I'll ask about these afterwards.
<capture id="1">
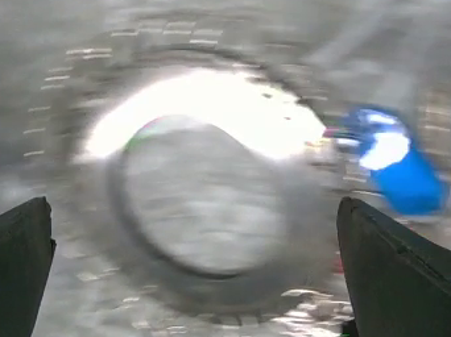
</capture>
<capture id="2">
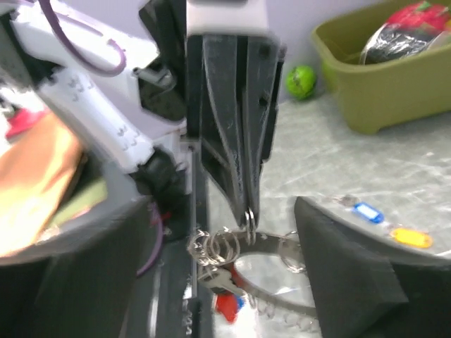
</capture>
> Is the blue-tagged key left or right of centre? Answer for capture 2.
Right.
